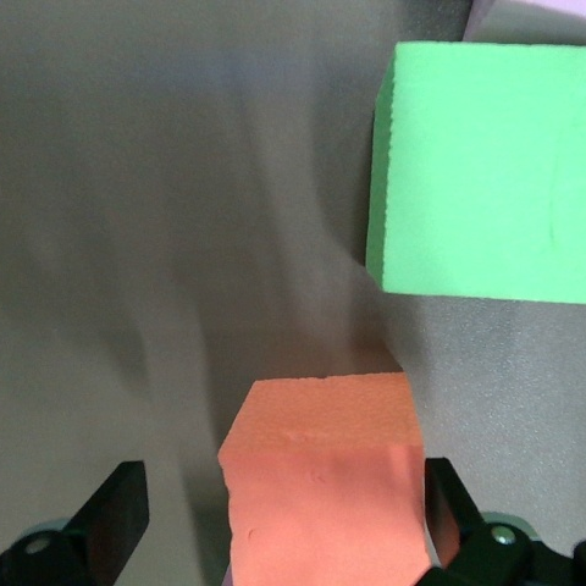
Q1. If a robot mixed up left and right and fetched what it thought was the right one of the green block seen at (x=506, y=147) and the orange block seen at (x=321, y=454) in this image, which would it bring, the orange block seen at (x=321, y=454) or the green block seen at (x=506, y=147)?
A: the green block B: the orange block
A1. B

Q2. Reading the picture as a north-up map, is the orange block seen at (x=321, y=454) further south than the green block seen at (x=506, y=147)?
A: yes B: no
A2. A

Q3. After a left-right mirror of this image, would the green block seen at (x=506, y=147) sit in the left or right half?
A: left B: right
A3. A

